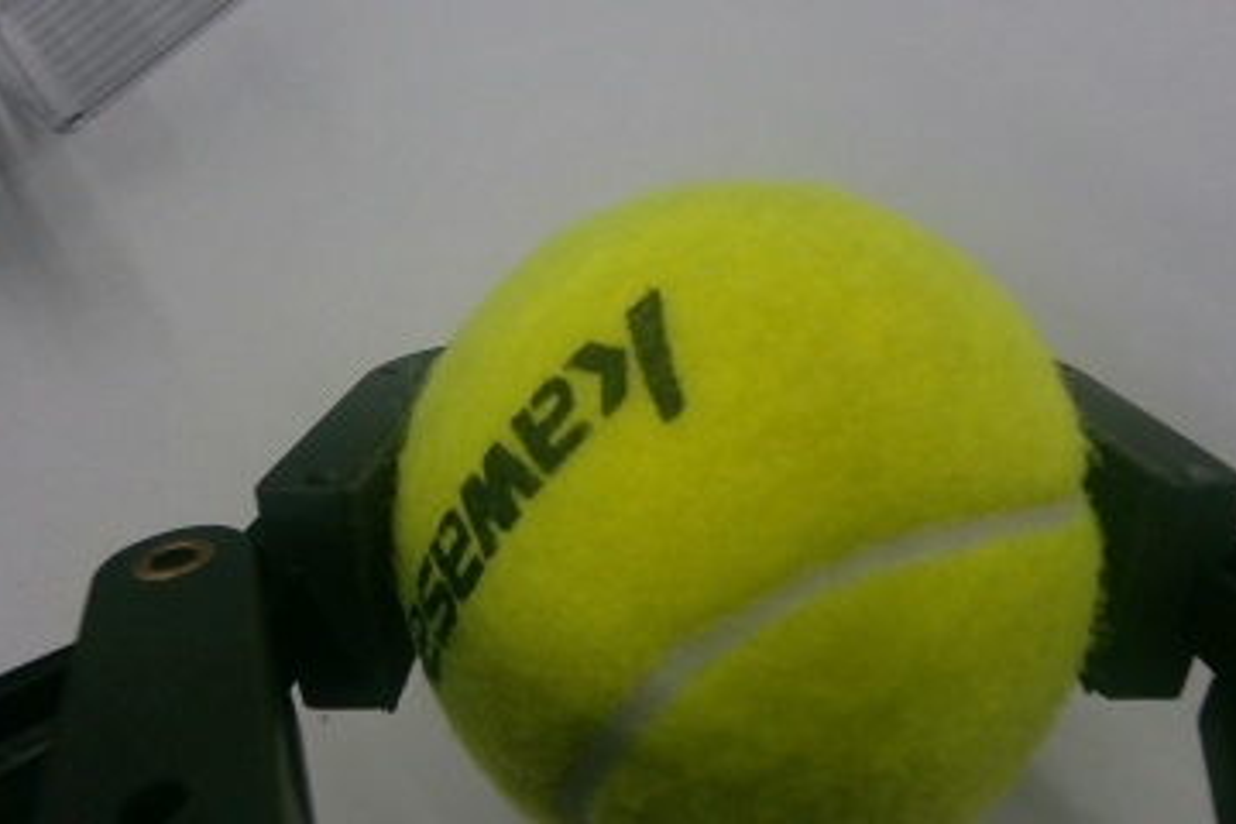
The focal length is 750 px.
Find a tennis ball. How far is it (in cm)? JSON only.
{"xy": [746, 527], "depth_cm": 5.4}
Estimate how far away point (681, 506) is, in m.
0.055
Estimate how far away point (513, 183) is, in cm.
19.9
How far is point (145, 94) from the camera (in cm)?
25.6
